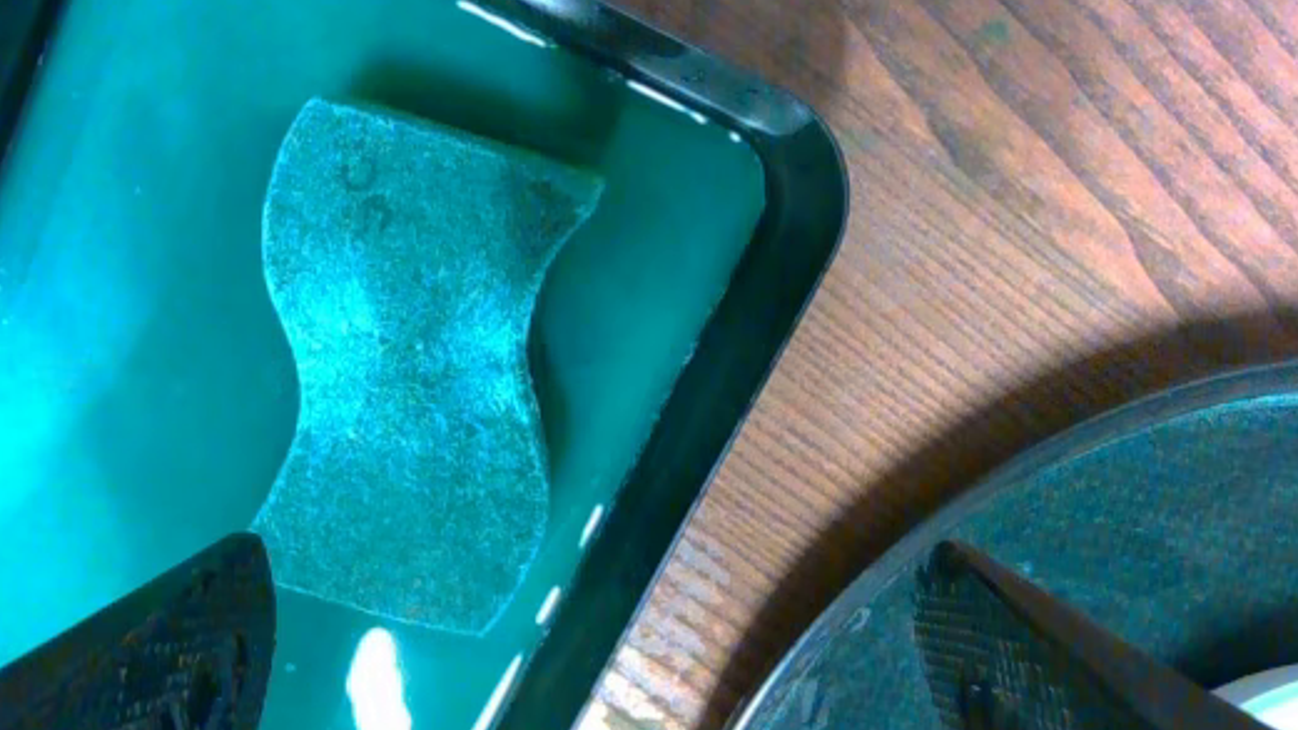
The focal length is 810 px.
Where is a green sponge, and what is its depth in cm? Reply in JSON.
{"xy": [404, 355], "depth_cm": 18.2}
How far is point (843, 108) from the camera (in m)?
0.205
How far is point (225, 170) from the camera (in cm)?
19.7
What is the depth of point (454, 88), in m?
0.196
